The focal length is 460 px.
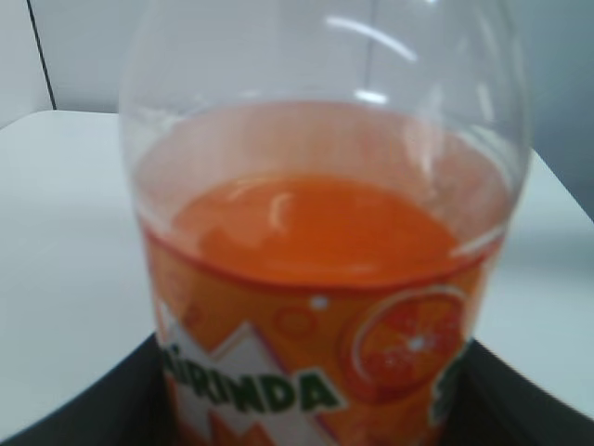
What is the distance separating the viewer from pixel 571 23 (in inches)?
16.24

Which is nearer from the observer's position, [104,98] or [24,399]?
[24,399]

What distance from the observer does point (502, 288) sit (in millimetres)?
268

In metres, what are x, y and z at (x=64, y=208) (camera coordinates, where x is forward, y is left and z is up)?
(0.337, 0.170, 0.000)

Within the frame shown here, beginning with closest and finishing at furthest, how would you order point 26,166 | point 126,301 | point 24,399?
point 24,399, point 126,301, point 26,166

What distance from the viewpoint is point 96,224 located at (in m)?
0.320

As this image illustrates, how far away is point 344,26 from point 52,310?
1.084 ft

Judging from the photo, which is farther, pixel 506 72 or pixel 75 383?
pixel 506 72

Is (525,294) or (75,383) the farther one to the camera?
(525,294)

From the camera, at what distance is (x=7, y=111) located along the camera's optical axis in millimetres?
478

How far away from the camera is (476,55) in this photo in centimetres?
44.2

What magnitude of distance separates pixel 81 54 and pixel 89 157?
0.145m

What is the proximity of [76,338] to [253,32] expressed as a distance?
29.2cm

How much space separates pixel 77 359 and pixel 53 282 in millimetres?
67

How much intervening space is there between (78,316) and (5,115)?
1.098 feet

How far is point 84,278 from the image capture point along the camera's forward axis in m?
0.271

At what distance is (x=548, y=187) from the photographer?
0.376m

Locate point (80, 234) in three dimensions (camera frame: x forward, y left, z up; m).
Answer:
(0.309, 0.146, -0.018)

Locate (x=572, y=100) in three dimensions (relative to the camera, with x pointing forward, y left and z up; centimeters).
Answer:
(44.4, -26.5, 10.3)

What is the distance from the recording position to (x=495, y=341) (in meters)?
0.233

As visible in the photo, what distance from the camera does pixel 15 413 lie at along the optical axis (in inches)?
7.66

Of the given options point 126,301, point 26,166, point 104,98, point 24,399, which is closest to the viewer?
point 24,399

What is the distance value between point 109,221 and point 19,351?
11.7 centimetres
